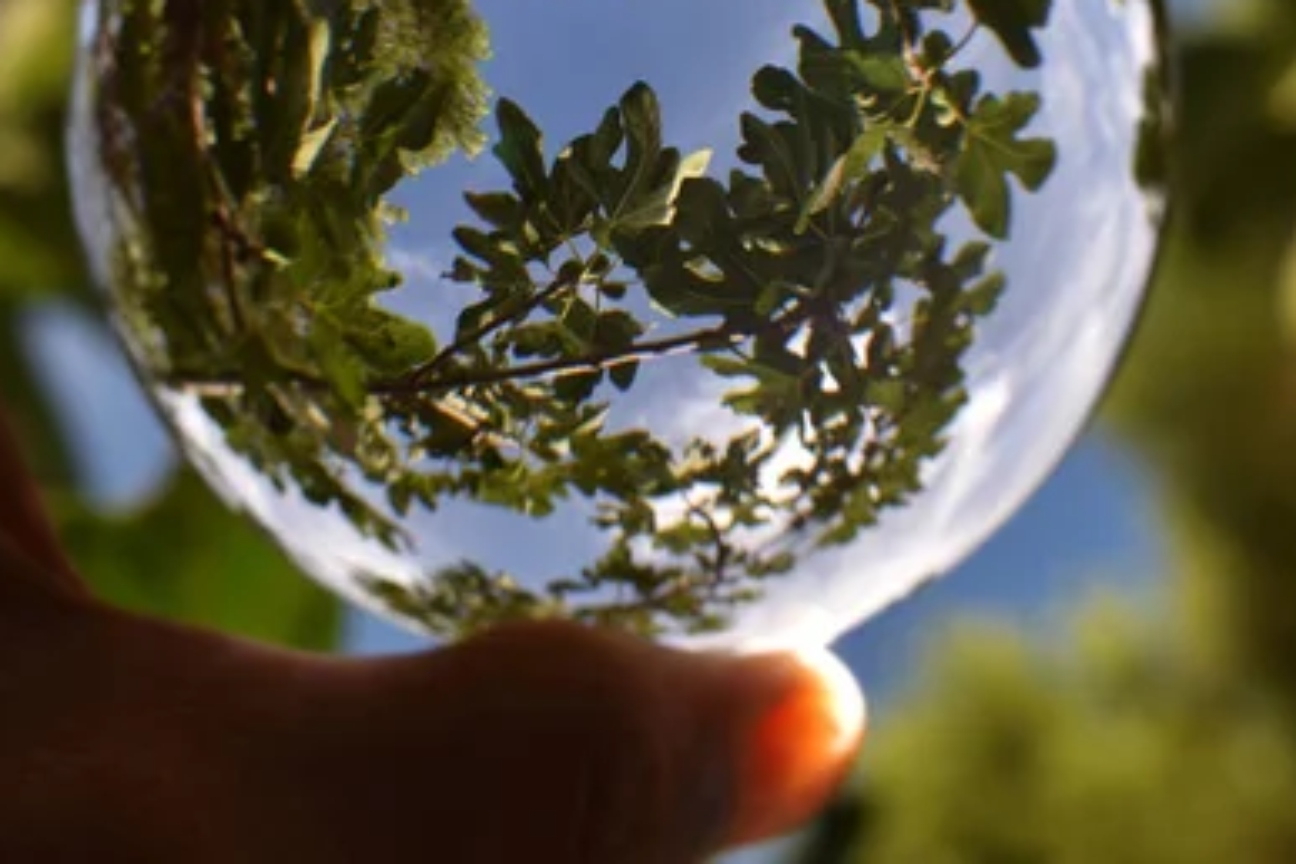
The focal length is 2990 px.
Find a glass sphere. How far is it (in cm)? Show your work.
Pixel: (624, 108)
Endpoints: (92, 28), (1157, 199)
Apparent span = √((1157 - 92)² + (199 - 28)²) = 1079 px
Physical span ≈ 8.0 cm
Depth = focal length · physical span / apparent span = 2990 · 8.0 / 1079 = 22.2 cm
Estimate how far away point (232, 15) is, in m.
0.225
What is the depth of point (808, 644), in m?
0.254
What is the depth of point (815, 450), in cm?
22.3
